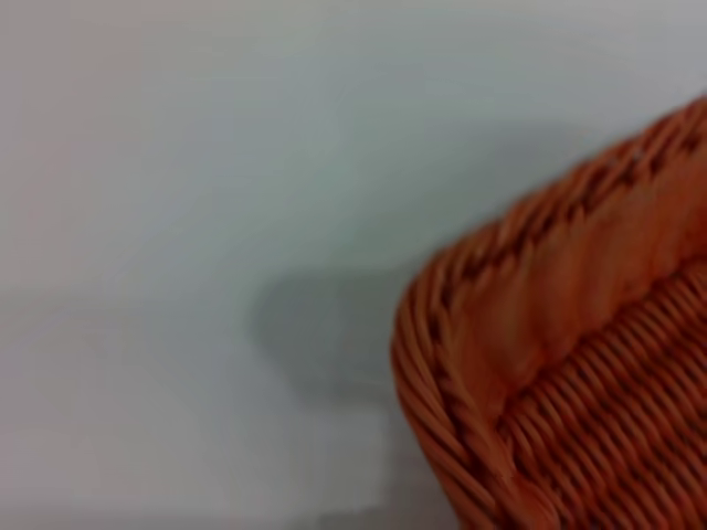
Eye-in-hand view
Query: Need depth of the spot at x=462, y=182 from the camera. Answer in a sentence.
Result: The camera is 0.295m from the spot at x=462, y=182.
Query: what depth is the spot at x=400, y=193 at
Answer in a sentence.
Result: Its depth is about 0.291m.
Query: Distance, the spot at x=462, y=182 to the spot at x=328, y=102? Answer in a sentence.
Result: I get 0.073m.
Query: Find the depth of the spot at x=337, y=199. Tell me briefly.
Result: Close to 0.288m.
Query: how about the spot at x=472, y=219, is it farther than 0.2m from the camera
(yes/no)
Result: Yes
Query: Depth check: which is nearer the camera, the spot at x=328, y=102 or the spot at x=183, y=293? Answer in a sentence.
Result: That's the spot at x=183, y=293.
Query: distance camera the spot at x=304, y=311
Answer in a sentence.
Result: It's about 0.268m away.
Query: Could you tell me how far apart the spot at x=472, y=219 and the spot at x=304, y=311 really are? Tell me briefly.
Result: Around 0.083m, point to point.
